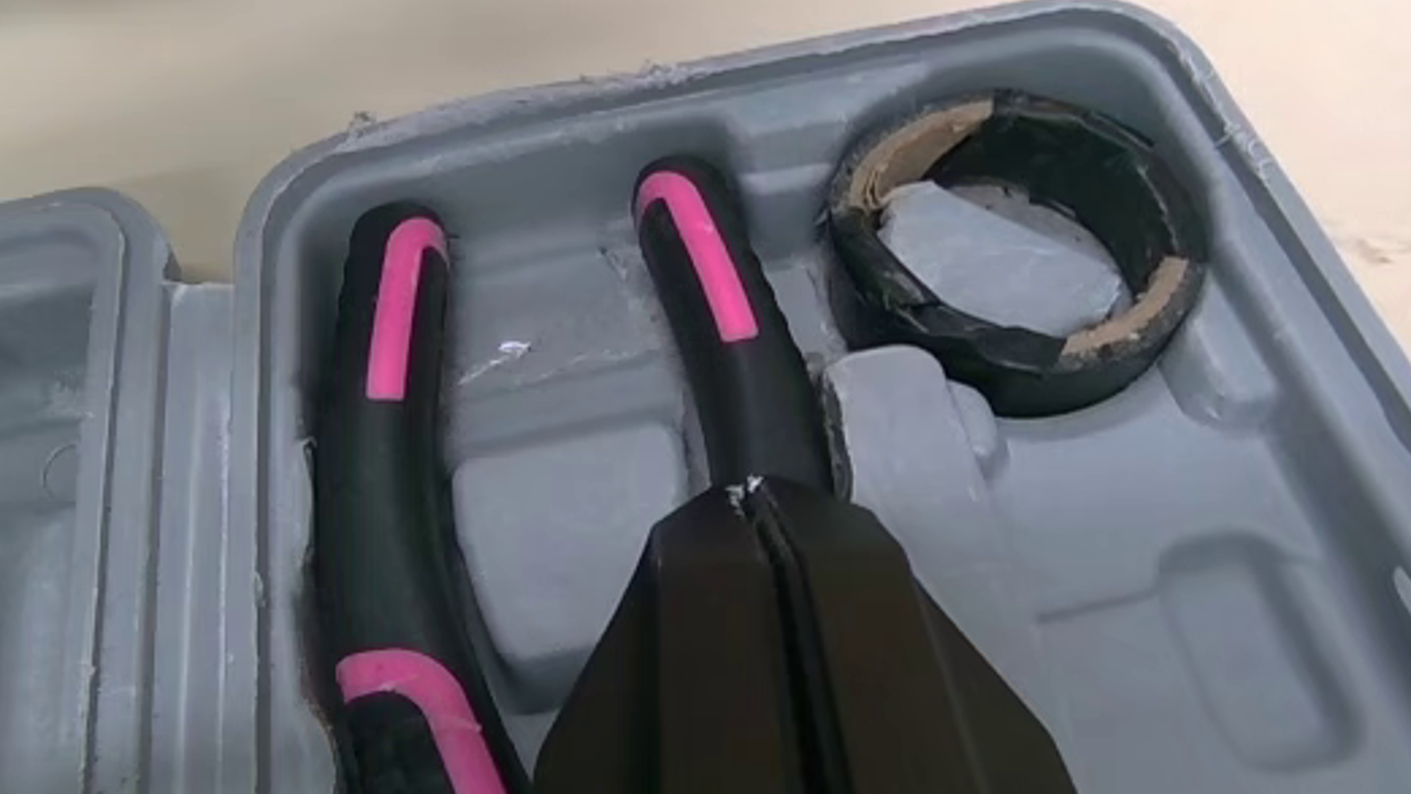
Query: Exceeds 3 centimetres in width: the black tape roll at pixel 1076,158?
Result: yes
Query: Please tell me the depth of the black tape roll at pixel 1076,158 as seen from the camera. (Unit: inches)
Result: 5.3 inches
